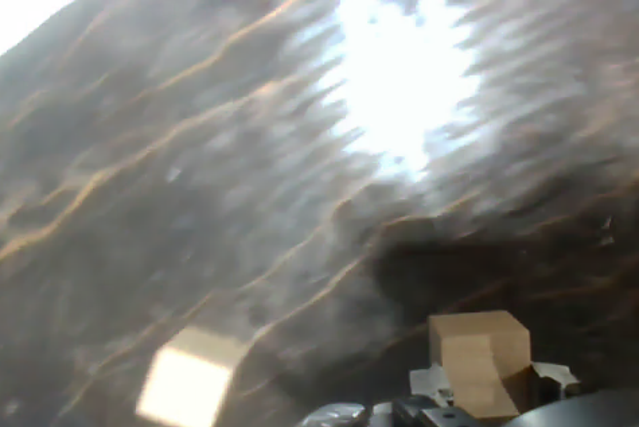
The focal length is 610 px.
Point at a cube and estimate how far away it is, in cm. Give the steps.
Pixel: (194, 363)
Edge pixels: (169, 425), (209, 333)
Span in the image = √((209 - 169)² + (425 - 333)²) = 100 px
Physical span ≈ 4.2 cm
Depth = focal length × physical span / span in the image = 610 × 4.2 / 100 = 25.6 cm
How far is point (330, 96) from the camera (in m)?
0.26
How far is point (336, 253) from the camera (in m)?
0.27
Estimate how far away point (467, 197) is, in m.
0.26
